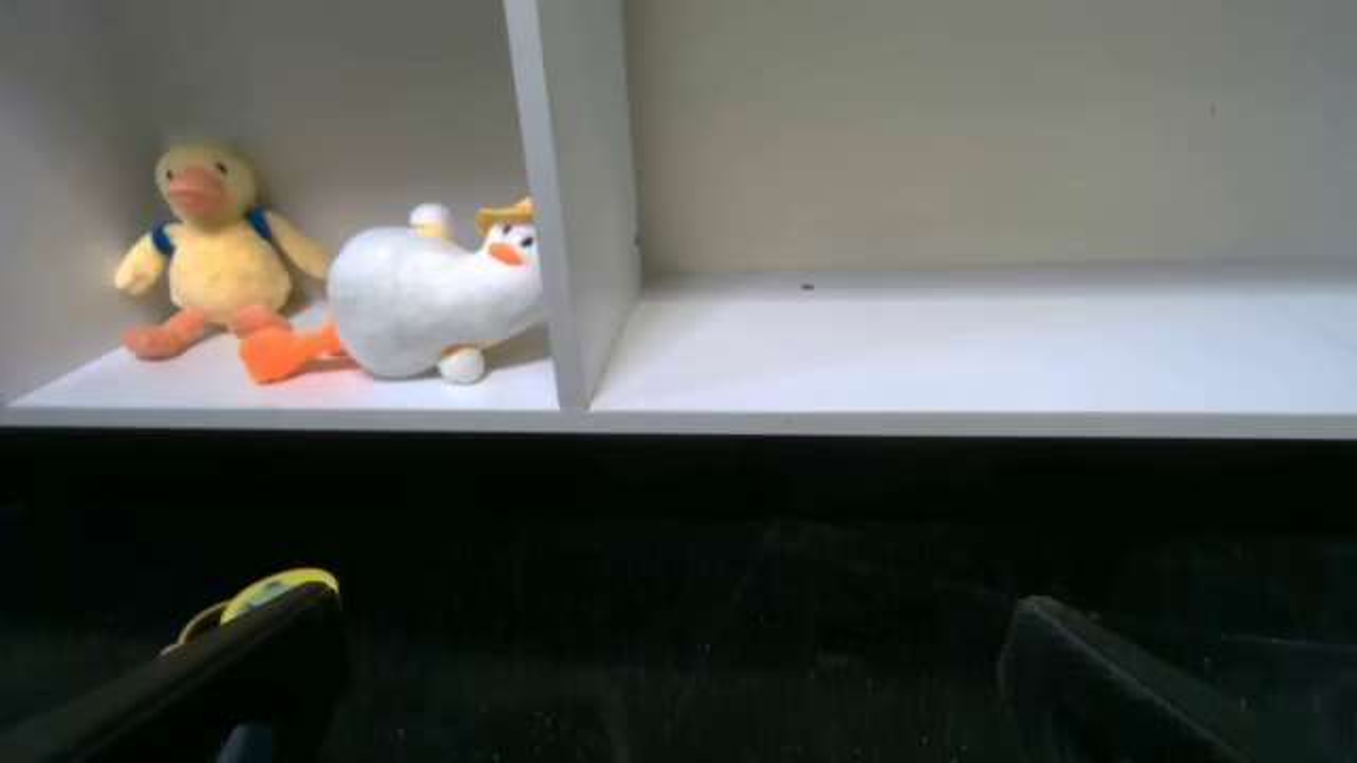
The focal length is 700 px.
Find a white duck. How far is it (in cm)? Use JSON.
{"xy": [431, 299], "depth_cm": 33.2}
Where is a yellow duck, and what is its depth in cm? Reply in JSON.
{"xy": [219, 246], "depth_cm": 41.0}
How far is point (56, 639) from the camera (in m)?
0.341
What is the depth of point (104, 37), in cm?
40.9
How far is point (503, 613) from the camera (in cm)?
33.2
